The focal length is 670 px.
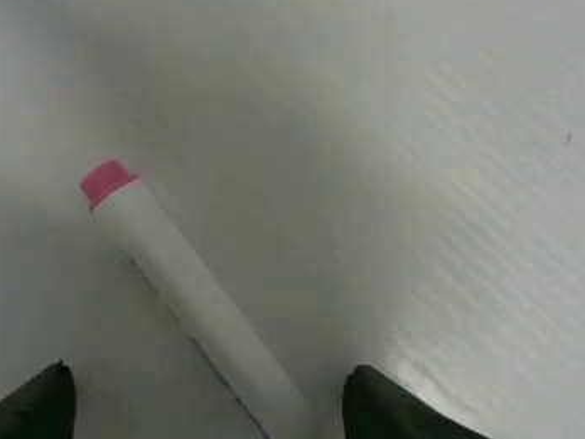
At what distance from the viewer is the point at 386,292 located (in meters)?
0.15

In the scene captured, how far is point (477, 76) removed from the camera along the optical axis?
0.15m

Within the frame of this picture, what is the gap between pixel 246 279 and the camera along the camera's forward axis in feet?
0.48

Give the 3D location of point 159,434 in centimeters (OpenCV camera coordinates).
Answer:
(-3.0, 4.9, 14.4)

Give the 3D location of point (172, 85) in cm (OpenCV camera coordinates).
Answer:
(-2.6, -2.9, 14.4)

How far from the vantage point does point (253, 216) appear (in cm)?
14.6

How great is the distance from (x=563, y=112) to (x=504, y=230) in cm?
2.8

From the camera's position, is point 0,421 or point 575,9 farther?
point 575,9

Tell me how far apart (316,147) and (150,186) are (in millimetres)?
37

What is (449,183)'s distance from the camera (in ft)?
0.49

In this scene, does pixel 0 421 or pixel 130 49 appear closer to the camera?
pixel 0 421

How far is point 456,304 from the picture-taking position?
15.0cm

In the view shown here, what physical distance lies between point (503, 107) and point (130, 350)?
97mm

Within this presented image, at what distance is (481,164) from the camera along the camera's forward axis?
15.0 cm

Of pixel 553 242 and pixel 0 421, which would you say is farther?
pixel 553 242

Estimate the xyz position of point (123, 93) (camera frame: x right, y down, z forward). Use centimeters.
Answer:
(-3.6, -2.7, 14.3)

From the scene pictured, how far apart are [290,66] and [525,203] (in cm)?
5.9

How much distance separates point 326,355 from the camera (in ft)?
0.48

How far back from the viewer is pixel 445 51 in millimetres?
149
